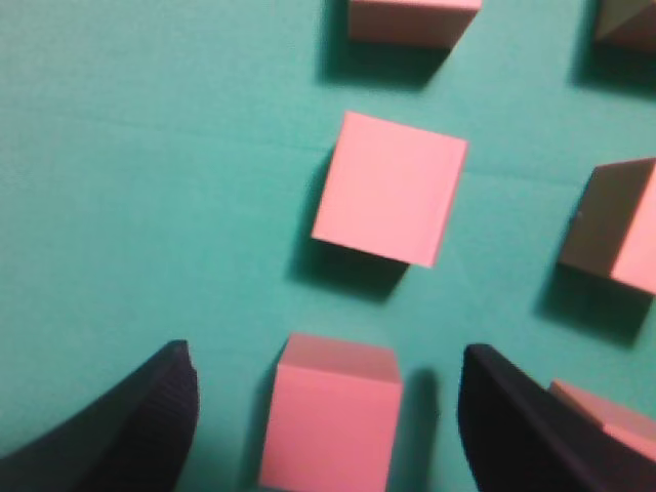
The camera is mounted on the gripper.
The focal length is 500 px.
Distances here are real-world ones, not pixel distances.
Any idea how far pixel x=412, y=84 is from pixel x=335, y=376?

~85 mm.

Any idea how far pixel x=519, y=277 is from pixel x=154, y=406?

~105 mm.

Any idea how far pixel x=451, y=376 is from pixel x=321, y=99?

~91 mm.

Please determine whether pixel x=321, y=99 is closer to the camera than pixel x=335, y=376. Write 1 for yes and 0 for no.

0

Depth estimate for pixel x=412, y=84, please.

~147 mm.

